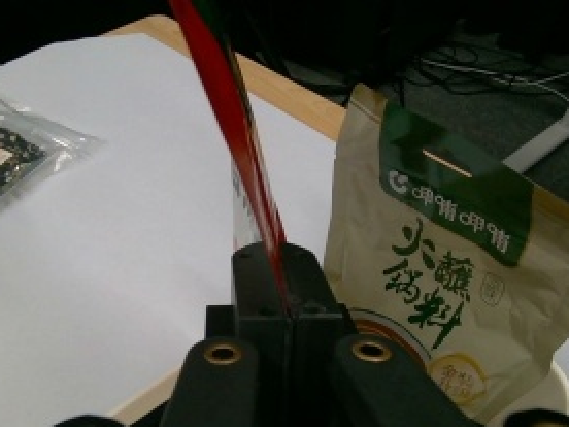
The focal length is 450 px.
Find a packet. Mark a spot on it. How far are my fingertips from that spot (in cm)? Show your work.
Where the fingertips would meet: at (267, 282), depth ≈ 11.2 cm
Packet: at (469, 263), depth ≈ 19.2 cm
Forward = object depth - fingertip depth = 19.2 - 11.2 = 8.0 cm
Right of the fingertips ≈ 9.4 cm
Down from the fingertips ≈ -0.2 cm
Distance = √(forward² + right² + down²) = √(8.0² + 9.4² + (-0.2)²) = 12.3 cm
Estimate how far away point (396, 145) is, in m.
0.20
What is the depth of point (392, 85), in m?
1.71
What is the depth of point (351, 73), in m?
1.70
